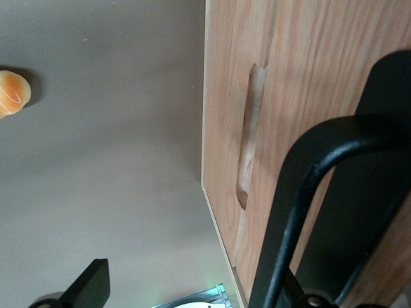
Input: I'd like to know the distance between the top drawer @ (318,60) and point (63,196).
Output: 0.375 m.
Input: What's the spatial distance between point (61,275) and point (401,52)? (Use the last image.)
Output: 0.555 m.
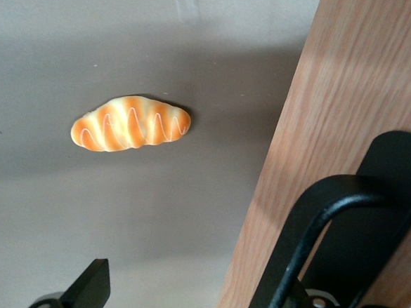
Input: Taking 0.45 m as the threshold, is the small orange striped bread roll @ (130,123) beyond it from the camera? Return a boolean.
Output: False
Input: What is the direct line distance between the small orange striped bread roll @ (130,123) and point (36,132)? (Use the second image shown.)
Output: 0.120 m.
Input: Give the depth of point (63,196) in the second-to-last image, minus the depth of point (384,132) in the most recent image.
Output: 0.278 m.
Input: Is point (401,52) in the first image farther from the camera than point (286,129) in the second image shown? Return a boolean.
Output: False
